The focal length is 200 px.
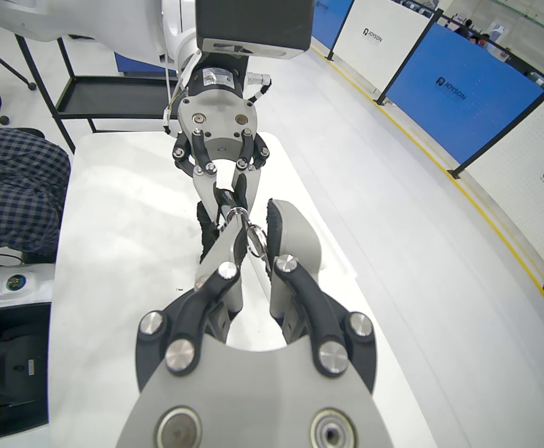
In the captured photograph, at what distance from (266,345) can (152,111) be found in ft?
3.541

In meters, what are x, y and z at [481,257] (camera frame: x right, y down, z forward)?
(1.871, 0.384, 1.614)

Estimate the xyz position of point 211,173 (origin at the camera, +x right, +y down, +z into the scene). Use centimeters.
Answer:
(-4.8, -3.5, 17.8)

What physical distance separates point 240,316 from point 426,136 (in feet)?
10.918

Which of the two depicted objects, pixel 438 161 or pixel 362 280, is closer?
pixel 362 280

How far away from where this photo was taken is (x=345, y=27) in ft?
9.917

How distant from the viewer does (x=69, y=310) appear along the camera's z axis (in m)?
0.321

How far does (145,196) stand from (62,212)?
335 millimetres

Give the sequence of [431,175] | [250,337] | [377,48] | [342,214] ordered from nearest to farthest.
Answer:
[250,337]
[342,214]
[431,175]
[377,48]

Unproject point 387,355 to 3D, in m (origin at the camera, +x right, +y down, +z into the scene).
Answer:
(0.258, 0.302, 0.408)

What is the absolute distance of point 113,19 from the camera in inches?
8.62

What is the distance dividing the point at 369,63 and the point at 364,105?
2.615 ft

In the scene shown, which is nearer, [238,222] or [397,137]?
[238,222]

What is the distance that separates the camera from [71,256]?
364 millimetres

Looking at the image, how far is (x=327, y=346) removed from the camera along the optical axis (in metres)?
0.059

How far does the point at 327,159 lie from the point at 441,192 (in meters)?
1.351

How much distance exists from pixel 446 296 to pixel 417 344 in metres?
0.475

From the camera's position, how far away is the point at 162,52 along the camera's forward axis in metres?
0.253

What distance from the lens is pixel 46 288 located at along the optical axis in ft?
1.674

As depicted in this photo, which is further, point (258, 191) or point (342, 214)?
point (342, 214)

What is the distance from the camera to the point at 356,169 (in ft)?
6.005

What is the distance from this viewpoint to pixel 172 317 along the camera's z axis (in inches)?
2.77

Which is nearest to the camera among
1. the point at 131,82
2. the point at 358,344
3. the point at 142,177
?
the point at 358,344
